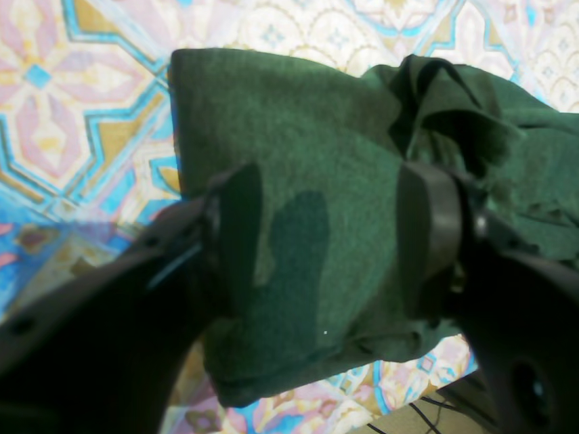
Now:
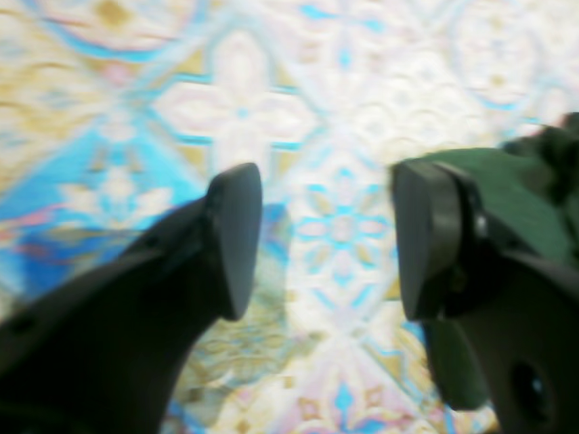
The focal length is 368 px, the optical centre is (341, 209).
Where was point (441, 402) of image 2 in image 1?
[368, 377]
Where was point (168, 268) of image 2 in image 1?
on the gripper
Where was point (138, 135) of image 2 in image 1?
out of view
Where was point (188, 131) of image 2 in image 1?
out of view
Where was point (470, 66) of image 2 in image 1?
out of view
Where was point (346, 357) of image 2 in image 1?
hidden
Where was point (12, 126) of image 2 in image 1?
out of view
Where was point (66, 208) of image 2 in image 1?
out of view
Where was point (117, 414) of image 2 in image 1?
on the gripper
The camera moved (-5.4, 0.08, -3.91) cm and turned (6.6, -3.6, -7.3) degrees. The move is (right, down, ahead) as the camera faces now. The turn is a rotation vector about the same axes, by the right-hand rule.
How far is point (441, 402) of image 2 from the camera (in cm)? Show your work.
Match in image 1: (368, 377)
Lens distortion: small
Without the rotation = (368, 377) rotated by (-6.6, 3.6, 7.3) degrees = (368, 436)
Parallax in x = 368 - 441 = -73 px
Pixels from centre = 368 - 341 = 27 px
Depth = (focal length · move right - pixels from centre · move ahead) / parallax = (368 · (-5.4) - 27 · (-3.91)) / (-73) = (-1987.2 - (-105.57)) / (-73) = -1881.63 / (-73) = 25.8 cm
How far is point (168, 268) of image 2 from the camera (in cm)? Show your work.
Match in image 1: it moves with the camera, so can't triangulate
Depth ≈ 7.7 cm
